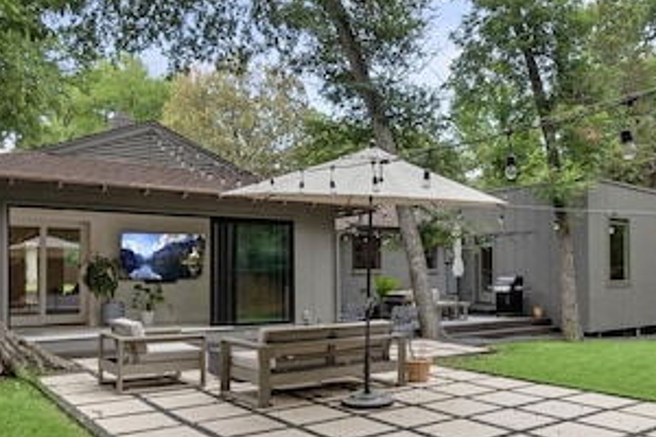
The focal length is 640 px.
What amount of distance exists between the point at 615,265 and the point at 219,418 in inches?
402

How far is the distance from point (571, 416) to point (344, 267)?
32.9ft

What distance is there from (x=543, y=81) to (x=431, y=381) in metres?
7.21

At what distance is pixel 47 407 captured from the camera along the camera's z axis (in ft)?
20.1

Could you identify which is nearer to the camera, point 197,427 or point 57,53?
point 197,427

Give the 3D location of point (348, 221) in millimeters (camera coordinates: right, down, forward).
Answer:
(438, 82, 11880)

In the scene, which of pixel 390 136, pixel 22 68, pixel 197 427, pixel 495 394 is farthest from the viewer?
pixel 390 136

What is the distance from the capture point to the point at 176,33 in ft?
38.5

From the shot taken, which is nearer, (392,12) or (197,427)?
(197,427)

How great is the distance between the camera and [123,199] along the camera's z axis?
33.4ft

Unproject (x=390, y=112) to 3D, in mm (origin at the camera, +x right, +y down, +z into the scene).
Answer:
(1195, -1911, 11845)

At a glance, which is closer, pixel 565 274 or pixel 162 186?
pixel 162 186

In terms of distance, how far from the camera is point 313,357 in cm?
630

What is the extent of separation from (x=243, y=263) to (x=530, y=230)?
6.37 m

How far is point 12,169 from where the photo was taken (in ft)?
29.5

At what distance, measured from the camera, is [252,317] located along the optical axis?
11405 mm

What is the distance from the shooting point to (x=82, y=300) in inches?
531

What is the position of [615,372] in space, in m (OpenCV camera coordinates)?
(3.67, 1.96, 7.67)

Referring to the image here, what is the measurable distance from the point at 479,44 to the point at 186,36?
521cm

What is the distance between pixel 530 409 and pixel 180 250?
356 inches

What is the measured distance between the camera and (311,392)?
6.62 meters

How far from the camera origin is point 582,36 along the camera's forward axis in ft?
37.8

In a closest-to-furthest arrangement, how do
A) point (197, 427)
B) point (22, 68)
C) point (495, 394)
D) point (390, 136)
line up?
1. point (197, 427)
2. point (495, 394)
3. point (22, 68)
4. point (390, 136)
